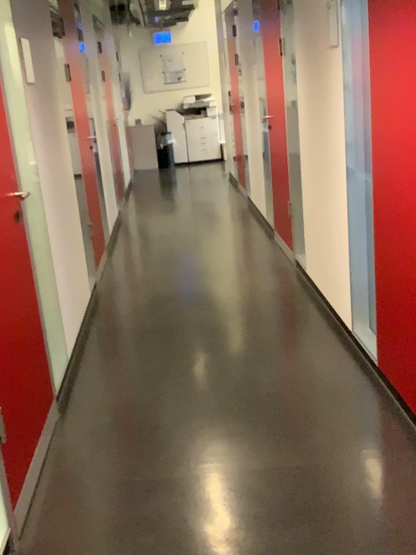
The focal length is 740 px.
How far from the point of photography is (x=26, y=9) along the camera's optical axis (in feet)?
11.8

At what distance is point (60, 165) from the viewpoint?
174 inches

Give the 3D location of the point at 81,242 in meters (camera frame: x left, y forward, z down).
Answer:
(0.84, 4.87, -0.23)

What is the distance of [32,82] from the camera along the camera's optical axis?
153 inches

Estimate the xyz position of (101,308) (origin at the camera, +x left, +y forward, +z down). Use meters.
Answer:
(0.71, 4.93, 0.20)

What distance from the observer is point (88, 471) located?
114 inches

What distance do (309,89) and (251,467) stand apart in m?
2.23

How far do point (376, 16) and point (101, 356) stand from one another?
224cm

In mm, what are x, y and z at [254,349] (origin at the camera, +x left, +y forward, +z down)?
(-251, 4013, 389)

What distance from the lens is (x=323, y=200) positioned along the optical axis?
4167 mm

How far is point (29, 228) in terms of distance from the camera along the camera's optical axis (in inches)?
125

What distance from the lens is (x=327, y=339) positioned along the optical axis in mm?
4044

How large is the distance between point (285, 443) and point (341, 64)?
1.84m

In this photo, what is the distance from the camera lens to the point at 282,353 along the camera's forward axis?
3.93 m

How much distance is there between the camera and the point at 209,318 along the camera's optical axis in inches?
180
